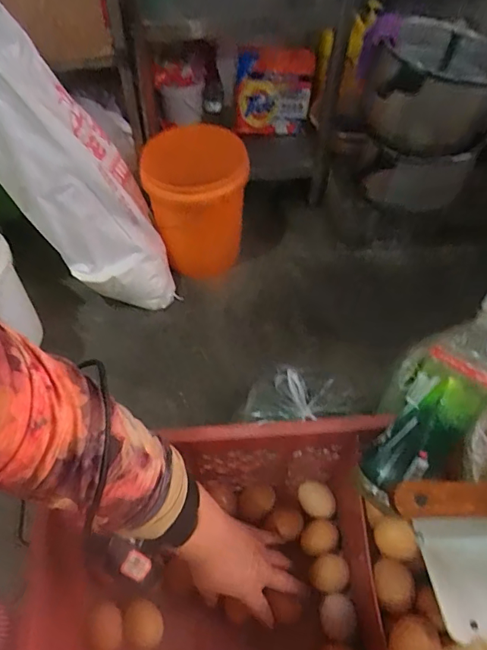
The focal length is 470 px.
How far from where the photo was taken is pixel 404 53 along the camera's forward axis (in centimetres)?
133.3

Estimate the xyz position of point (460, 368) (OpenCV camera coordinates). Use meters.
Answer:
(0.188, 0.041, 0.419)

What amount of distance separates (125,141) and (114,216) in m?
0.253

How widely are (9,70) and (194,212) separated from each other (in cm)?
59.8

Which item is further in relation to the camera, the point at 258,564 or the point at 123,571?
the point at 258,564

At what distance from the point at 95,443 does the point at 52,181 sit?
3.246 ft

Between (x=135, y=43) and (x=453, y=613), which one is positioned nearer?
(x=453, y=613)

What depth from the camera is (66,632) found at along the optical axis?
41.6 centimetres

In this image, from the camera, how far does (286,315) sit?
5.200 feet

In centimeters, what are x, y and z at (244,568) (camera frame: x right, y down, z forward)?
(0.1, 24.3, 43.6)

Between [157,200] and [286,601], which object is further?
[157,200]

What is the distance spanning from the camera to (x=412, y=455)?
43.7 centimetres

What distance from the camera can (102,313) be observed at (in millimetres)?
1464

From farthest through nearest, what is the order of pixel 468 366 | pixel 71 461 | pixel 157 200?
pixel 157 200 > pixel 468 366 > pixel 71 461

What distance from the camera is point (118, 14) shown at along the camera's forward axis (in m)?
1.240

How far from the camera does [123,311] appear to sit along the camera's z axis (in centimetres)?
149.8

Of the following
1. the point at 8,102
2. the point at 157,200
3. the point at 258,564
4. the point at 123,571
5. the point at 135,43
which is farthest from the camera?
the point at 157,200

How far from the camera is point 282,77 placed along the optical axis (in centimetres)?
176.7

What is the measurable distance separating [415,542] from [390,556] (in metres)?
0.030

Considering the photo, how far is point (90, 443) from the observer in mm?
309

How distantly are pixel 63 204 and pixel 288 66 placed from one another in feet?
2.911

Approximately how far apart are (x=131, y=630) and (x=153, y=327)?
111.0cm

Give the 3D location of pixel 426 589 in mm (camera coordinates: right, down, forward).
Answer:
(172, 251, 422)
